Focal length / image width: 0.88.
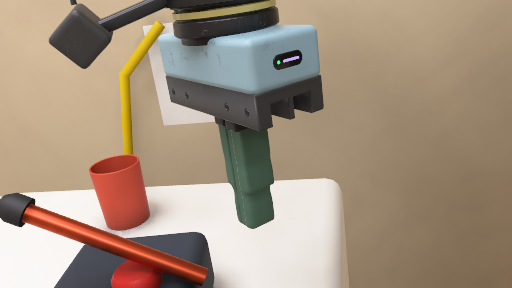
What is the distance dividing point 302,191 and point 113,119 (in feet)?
2.157

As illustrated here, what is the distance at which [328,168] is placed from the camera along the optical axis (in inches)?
43.62

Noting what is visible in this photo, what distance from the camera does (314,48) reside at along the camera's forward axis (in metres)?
0.245

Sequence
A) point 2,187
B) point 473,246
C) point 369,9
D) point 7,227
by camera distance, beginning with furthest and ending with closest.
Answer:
point 2,187 → point 473,246 → point 369,9 → point 7,227

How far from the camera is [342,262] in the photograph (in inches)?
21.42

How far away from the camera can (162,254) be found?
0.392 metres

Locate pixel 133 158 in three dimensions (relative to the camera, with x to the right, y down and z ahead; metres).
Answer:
(-0.179, 0.021, 0.665)

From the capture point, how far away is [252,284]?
0.492 metres

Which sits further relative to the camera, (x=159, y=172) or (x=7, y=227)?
(x=159, y=172)

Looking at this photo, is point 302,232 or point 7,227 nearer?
point 302,232

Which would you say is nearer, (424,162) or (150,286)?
(150,286)

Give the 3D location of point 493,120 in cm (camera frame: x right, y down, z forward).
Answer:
(52.3, -5.2, 100.1)

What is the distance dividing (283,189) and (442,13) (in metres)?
0.540

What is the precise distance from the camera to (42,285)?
1.783 feet

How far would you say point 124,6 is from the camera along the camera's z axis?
1047mm

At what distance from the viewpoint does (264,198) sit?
0.308m

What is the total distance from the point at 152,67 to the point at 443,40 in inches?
25.92

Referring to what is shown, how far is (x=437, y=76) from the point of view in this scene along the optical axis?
98.7 centimetres

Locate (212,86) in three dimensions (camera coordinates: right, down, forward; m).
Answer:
(-0.025, -0.034, 0.264)

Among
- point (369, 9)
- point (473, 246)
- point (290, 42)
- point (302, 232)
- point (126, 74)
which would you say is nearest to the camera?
point (290, 42)

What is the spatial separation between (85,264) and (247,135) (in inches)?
10.18

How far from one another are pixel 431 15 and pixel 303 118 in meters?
0.351

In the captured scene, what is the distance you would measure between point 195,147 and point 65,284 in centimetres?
74.1
